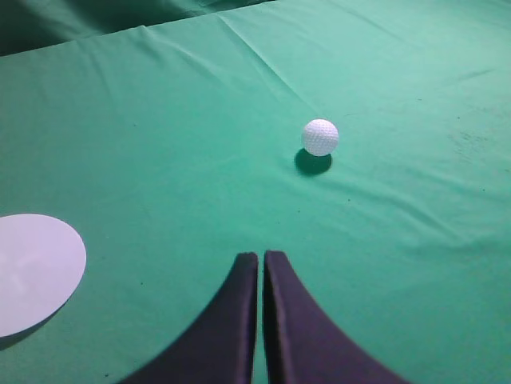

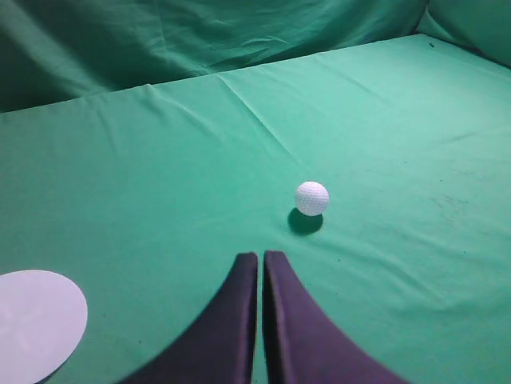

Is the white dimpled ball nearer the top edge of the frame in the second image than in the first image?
No
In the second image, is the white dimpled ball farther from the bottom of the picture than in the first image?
No
